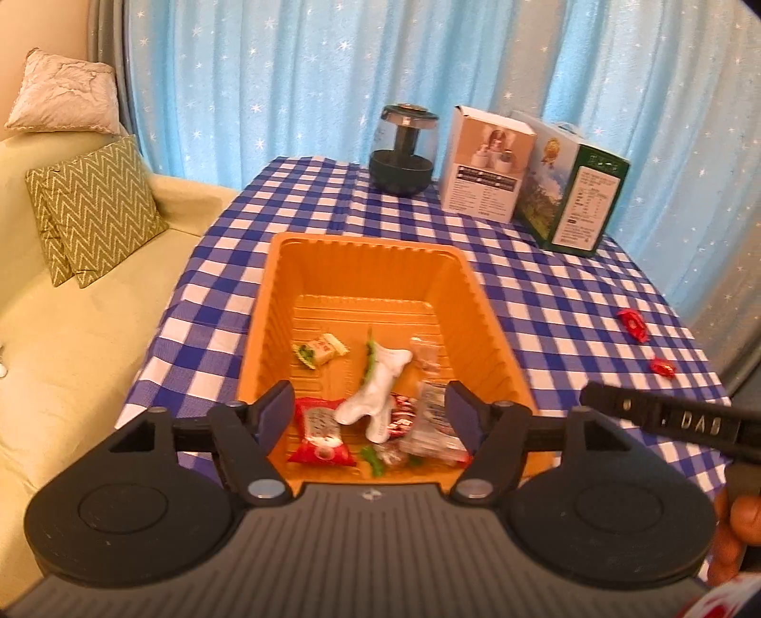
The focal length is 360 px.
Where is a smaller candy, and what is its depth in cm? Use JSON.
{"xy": [662, 366], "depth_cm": 36.7}
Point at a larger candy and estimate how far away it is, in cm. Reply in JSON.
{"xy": [634, 324], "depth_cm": 43.0}
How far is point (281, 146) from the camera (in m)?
0.981
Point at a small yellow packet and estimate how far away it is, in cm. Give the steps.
Position in the image: (321, 350)
Edge pixels: (298, 360), (339, 340)
Span in the image = √((339 − 298)² + (360 − 340)²) = 46 px
Physical span ≈ 4.5 cm
Distance = focal length × physical span / span in the image = 360 × 4.5 / 46 = 35.2 cm
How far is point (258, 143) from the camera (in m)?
0.975
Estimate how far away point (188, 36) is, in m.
0.783
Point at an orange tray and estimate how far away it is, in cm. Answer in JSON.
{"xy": [481, 304], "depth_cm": 33.2}
